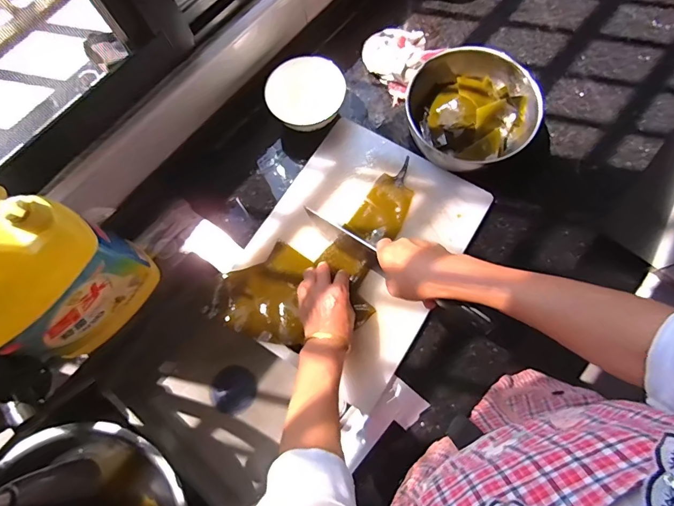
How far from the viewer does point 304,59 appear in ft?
2.206

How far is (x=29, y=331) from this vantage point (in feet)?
1.604

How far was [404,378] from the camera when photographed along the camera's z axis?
59.2 cm

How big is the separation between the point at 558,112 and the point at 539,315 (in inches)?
19.29

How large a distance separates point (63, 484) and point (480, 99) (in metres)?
0.800

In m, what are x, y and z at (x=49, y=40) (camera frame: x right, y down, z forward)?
(-0.445, -0.330, 0.641)

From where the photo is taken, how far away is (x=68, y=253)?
1.521 ft

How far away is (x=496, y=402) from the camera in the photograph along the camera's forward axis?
0.503 m

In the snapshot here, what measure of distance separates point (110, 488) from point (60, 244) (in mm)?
405

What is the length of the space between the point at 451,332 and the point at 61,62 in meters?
0.720

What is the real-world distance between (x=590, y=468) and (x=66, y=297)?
53.6 centimetres

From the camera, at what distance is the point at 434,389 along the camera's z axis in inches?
23.20

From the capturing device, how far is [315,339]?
517 millimetres

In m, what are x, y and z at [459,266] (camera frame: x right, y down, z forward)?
(0.127, 0.013, 0.413)

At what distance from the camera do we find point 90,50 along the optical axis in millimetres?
601

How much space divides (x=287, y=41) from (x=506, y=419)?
2.231 ft

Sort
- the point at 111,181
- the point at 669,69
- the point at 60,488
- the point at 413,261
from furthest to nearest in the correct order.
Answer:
the point at 669,69 → the point at 111,181 → the point at 60,488 → the point at 413,261

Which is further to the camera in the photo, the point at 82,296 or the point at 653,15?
the point at 653,15

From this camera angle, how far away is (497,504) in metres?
0.212

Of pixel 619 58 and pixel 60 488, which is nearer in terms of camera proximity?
pixel 60 488

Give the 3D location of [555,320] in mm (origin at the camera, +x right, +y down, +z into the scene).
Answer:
(202, 62, 368)

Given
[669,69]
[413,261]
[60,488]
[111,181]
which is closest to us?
[413,261]
